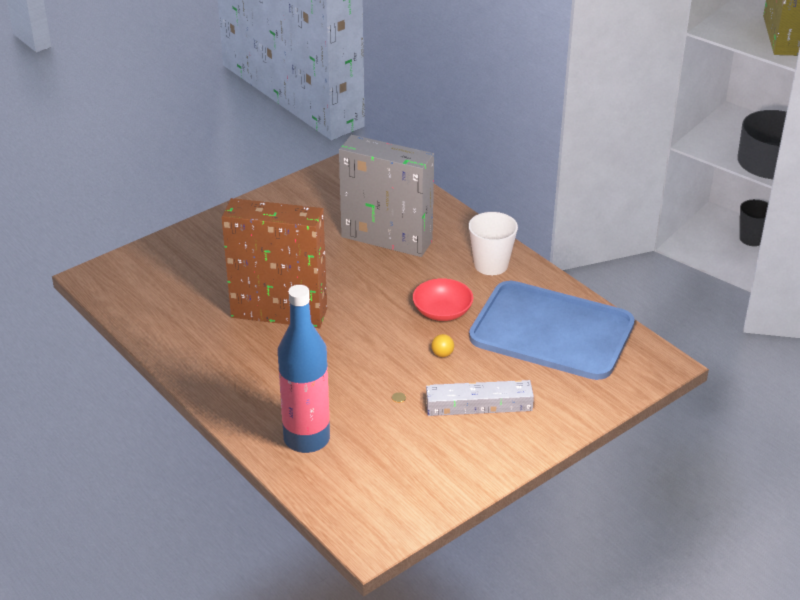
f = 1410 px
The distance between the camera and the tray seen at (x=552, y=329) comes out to 250 centimeters.
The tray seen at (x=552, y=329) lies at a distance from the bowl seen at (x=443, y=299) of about 21 centimeters.
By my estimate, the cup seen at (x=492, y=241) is 256 centimeters from the camera.
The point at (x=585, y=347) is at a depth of 246 centimeters.
